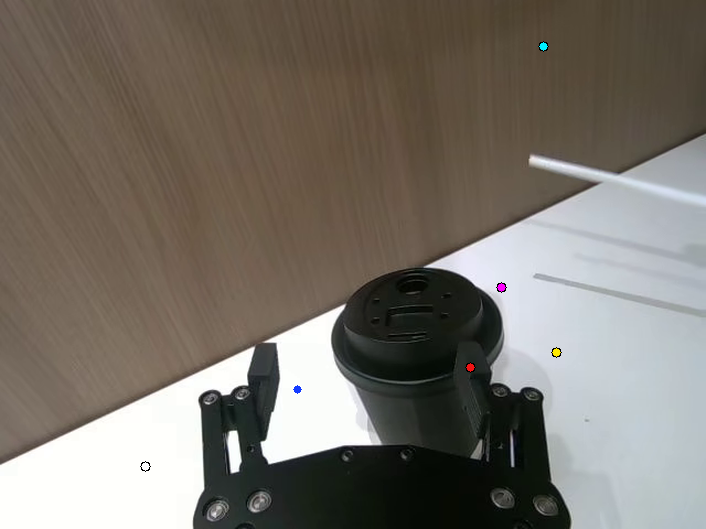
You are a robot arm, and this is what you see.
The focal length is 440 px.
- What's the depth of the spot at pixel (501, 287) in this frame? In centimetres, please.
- ~39.3 cm
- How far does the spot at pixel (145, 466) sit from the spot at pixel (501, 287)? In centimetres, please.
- ~32.0 cm
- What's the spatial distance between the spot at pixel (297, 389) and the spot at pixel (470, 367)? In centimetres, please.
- ~21.0 cm
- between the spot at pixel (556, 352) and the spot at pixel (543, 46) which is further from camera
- The spot at pixel (543, 46)
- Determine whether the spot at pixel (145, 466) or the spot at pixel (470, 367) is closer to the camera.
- The spot at pixel (470, 367)
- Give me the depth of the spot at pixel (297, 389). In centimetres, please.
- ~34.3 cm
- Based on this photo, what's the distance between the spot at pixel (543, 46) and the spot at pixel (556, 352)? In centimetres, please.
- ~30.1 cm
